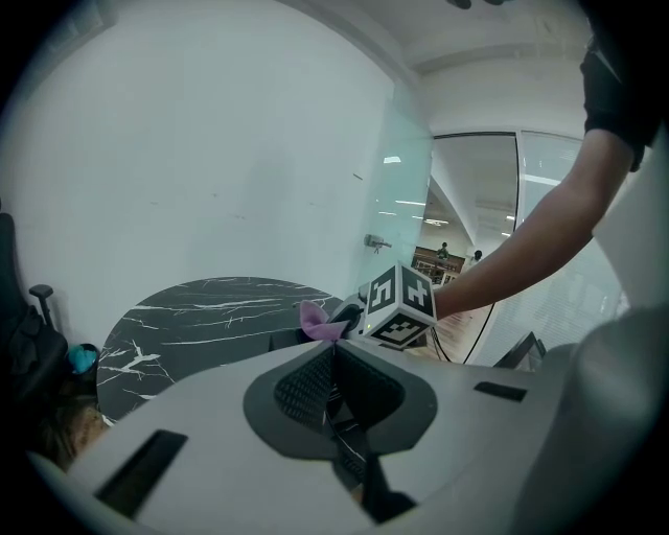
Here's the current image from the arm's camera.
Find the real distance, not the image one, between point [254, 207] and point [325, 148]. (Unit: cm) roughly 51.8 cm
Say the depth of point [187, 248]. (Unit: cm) roughly 53.9 cm
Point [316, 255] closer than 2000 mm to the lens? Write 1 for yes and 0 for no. 1
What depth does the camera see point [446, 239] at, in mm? roughly 3865 mm
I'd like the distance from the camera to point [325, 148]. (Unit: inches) roughly 30.6 in
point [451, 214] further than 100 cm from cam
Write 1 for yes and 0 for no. 1
